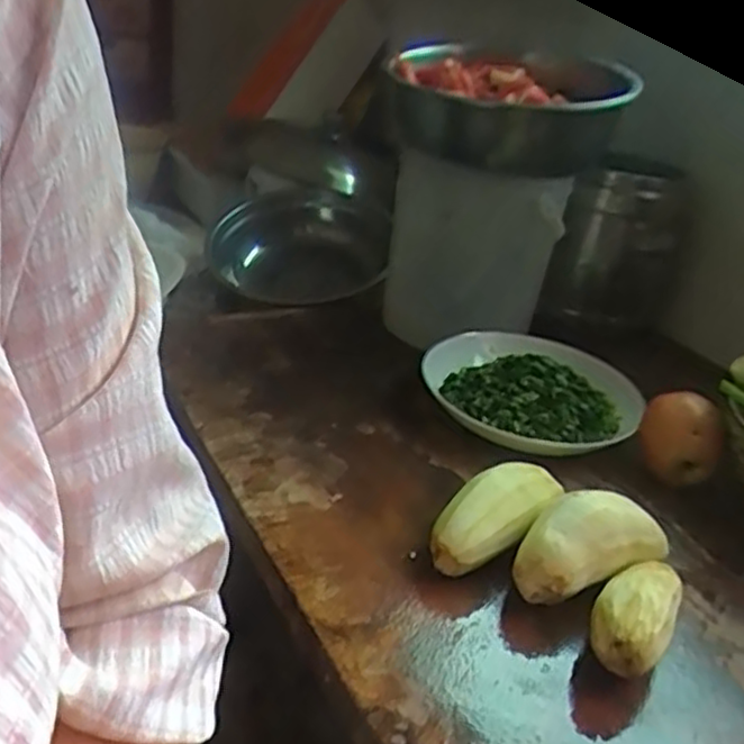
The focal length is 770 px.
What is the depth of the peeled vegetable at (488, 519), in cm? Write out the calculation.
Edges: (539, 465), (436, 570)
Physical size ≈ 10.5 cm
Size in pixels = √((539 − 436)² + (570 − 465)²) = 147 px
Depth = focal length × physical size / size in pixels = 770 × 10.5 / 147 = 55.0 cm
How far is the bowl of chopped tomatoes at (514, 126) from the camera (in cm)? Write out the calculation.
Edges: (386, 69), (636, 98)
Physical size ≈ 28.1 cm
Size in pixels = √((636 − 386)² + (98 − 69)²) = 252 px
Depth = focal length × physical size / size in pixels = 770 × 28.1 / 252 = 85.9 cm
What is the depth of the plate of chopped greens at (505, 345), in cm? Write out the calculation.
Edges: (419, 367), (640, 422)
Physical size ≈ 21.3 cm
Size in pixels = √((640 − 419)² + (422 − 367)²) = 228 px
Depth = focal length × physical size / size in pixels = 770 × 21.3 / 228 = 71.9 cm
